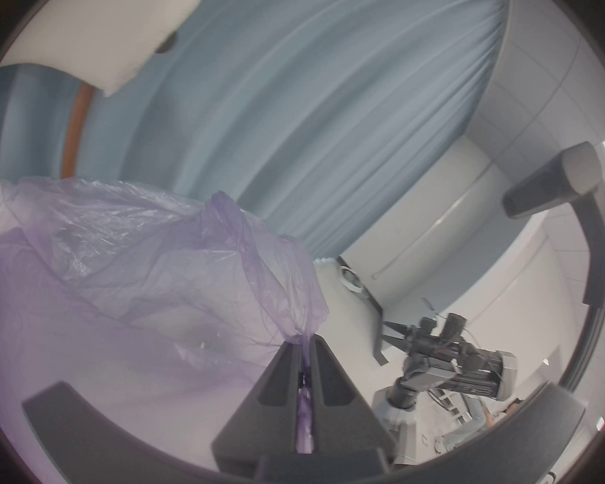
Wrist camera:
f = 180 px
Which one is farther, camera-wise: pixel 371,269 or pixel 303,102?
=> pixel 371,269
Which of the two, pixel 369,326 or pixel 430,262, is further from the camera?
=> pixel 430,262
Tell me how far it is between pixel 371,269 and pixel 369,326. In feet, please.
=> 2.8 feet
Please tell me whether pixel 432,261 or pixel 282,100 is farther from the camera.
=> pixel 432,261
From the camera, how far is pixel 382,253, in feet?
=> 7.4 feet
